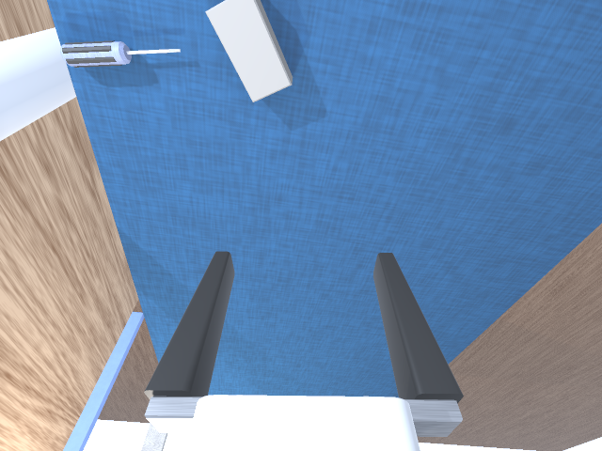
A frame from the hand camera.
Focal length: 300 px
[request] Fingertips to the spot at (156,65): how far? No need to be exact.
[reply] 0.29m
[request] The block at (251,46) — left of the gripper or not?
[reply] Yes
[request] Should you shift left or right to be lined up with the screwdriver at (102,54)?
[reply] Left
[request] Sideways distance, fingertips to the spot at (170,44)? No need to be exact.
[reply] 0.13m left
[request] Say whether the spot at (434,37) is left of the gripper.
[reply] No
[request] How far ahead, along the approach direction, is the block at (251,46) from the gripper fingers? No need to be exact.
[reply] 0.21m
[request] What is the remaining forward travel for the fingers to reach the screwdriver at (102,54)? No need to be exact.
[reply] 0.22m
